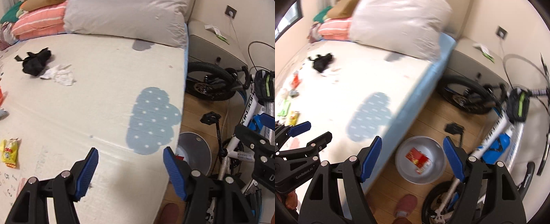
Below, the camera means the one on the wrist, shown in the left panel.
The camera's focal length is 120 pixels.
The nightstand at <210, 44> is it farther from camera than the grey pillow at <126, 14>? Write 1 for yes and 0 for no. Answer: 1
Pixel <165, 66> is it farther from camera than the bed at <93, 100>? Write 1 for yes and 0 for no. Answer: 1
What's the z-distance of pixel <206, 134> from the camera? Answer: 77.9 cm
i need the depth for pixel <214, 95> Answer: 67.8 cm
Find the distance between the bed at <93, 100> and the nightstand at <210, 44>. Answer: 67.6 cm
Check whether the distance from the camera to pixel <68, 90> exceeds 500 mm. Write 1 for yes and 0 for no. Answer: 0
